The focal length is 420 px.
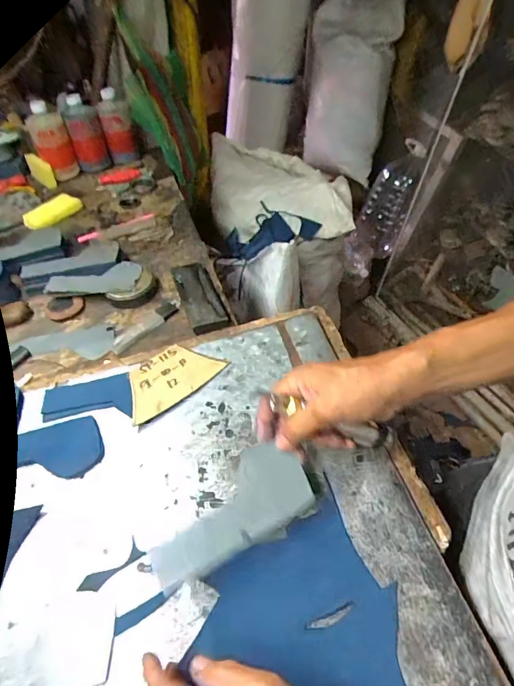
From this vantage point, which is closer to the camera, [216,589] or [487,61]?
[216,589]

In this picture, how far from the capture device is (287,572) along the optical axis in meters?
0.365

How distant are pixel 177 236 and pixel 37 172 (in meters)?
0.406

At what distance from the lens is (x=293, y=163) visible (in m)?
1.246

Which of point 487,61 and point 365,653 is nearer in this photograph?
point 365,653

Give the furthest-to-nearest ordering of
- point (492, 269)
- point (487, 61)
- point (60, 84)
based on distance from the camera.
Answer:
1. point (492, 269)
2. point (487, 61)
3. point (60, 84)

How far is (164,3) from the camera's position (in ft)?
3.369

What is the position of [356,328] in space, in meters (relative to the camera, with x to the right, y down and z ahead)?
(0.403, -0.060, 1.715)

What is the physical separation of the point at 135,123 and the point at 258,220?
35.8cm

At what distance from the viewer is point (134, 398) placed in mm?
485

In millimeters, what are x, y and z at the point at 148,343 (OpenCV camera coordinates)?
(-150, 0, 584)

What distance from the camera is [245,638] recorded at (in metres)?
0.332

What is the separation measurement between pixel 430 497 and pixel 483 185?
1.554 m

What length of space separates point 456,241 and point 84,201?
1.323m

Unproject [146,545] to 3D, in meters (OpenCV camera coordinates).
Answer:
(-0.100, 0.184, 0.385)

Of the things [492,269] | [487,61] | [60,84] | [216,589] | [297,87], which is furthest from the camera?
[297,87]

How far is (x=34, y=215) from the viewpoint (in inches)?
31.69

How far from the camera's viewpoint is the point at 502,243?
1.519 meters

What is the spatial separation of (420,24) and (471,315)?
1249 millimetres

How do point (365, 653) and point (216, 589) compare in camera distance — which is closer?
point (365, 653)

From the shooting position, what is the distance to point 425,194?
5.206 feet

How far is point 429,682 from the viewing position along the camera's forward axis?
1.020 ft

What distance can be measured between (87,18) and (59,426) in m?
1.270
